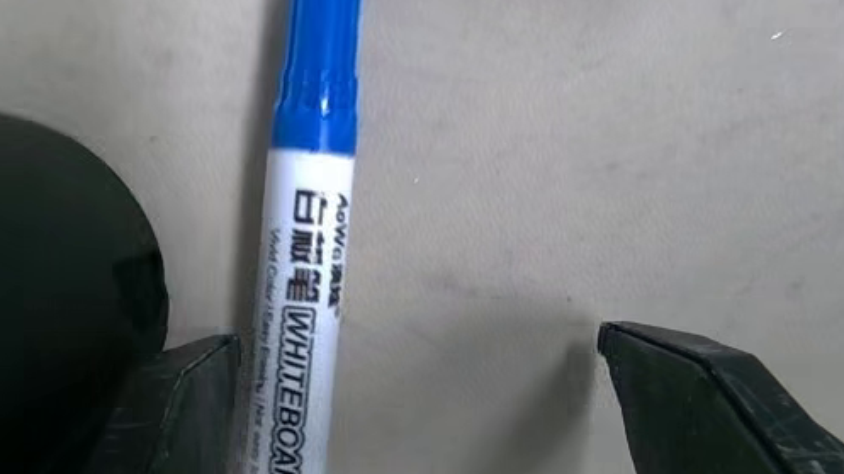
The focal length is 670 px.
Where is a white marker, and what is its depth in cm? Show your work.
Location: (301, 323)
Endpoints: (260, 274), (341, 282)
Size in the image = √((341 - 260)² + (282 - 274)²) = 81 px
True size ≈ 1.3 cm
Distance from the camera = focal length · true size / size in the image = 670 · 1.3 / 81 = 10.8 cm
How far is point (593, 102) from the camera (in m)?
0.103
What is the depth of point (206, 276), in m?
0.111
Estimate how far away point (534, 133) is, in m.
0.104
